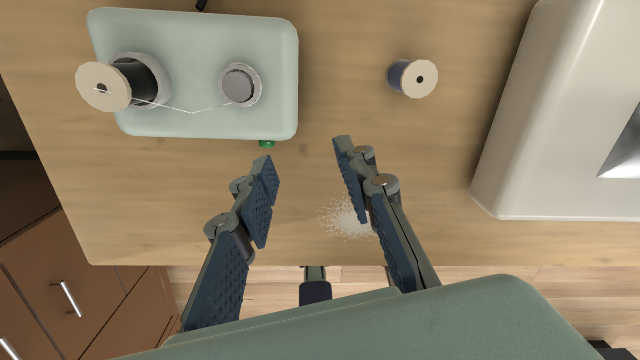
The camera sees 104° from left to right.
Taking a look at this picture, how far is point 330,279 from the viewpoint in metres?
1.476

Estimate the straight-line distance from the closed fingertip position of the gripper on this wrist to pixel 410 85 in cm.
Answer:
11.8

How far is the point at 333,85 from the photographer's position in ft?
0.825

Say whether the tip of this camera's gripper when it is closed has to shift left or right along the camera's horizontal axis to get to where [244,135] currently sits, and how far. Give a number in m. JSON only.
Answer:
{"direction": "left", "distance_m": 0.058}

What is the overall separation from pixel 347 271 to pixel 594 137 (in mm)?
1361

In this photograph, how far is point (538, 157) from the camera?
224 mm

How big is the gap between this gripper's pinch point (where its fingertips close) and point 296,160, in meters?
0.117

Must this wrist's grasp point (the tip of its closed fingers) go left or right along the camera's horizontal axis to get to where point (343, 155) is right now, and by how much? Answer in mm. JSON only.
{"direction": "right", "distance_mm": 24}

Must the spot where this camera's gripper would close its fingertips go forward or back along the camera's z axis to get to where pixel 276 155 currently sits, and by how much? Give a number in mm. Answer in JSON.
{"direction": "forward", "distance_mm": 111}

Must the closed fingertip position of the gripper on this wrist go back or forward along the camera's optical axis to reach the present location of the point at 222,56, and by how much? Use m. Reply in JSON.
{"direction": "forward", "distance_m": 0.026}

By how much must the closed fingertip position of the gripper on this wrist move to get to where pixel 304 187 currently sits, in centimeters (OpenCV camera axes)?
(-0.9, 1.4, 13.0)

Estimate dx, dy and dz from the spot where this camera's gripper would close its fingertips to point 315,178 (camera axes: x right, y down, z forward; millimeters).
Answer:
(5, 3, 126)

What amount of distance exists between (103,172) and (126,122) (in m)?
0.109

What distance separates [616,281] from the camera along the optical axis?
1600mm

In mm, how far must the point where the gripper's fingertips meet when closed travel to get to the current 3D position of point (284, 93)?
82

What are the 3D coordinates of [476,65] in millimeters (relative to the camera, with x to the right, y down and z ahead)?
(155, -114, 249)

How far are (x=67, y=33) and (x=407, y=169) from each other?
0.354m

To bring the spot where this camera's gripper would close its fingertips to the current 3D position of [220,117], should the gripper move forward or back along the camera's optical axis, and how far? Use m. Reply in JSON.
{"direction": "forward", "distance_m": 0.046}

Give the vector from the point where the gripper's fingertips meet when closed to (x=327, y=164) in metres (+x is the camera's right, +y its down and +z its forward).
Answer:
(0.019, -0.013, 0.119)

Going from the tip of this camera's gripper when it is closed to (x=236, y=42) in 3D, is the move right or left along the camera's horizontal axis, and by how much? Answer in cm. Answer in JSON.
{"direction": "left", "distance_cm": 5.4}
